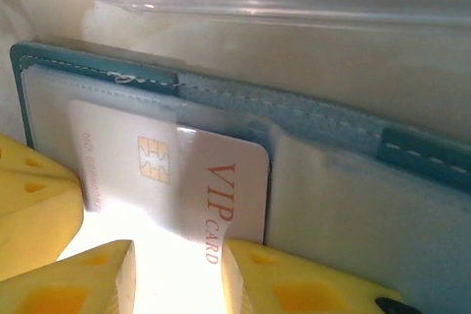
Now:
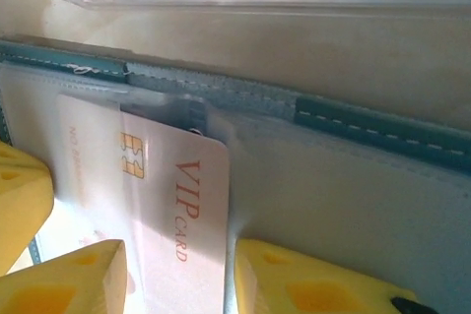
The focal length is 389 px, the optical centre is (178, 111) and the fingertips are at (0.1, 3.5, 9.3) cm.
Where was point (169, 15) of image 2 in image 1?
[231, 25]
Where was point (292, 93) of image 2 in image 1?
[377, 120]
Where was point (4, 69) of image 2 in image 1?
[34, 73]
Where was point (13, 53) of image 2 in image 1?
[46, 57]
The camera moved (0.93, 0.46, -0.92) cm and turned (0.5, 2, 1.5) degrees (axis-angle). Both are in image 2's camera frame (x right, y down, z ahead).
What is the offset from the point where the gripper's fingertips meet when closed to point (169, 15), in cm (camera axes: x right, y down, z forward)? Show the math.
Same point in image 1: (231, 25)
Lens distortion: small
Corrected for the turn = (231, 25) rotated by (-0.5, -2, -1.5) degrees = (215, 28)
Disparity in x = 215 − 169 = 46 px
Pixels from centre = 215 − 178 = 37 px
Depth = (focal length × move right − pixels from centre × move ahead) / disparity = (389 × 0.93 − 37 × (-0.92)) / 46 = (361.77 − (-34.04)) / 46 = 395.81 / 46 = 8.6 cm
Right of the camera = (x − centre x) × depth / focal length = (169 − 178) × 8.6 / 389 = -0.2 cm
Down from the camera = (y − centre y) × depth / focal length = (15 − 111) × 8.6 / 389 = -2.1 cm
Offset = (right, down, depth) − fingertips = (-0.2, -2.1, 8.6) − (0.1, 3.5, 9.3) = (-0.3, -5.6, -0.7) cm
If I closed now, would that point be between the fingertips? no
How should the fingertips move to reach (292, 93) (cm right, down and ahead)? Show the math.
Same point in image 1: (377, 120)
Lens distortion: small
Corrected for the turn = (377, 120) rotated by (-0.5, -2, -1.5) degrees = (360, 118)
Disparity in x = 360 − 292 = 68 px
Pixels from centre = 360 − 178 = 182 px
Depth = (focal length × move right − pixels from centre × move ahead) / disparity = (389 × 0.93 − 182 × (-0.92)) / 68 = (361.77 − (-167.44)) / 68 = 529.21 / 68 = 7.8 cm
Right of the camera = (x − centre x) × depth / focal length = (292 − 178) × 7.8 / 389 = 2.3 cm
Down from the camera = (y − centre y) × depth / focal length = (93 − 111) × 7.8 / 389 = -0.4 cm
Offset = (right, down, depth) − fingertips = (2.3, -0.4, 7.8) − (0.1, 3.5, 9.3) = (2.2, -3.9, -1.5) cm
If I closed now, would that point be between the fingertips? no
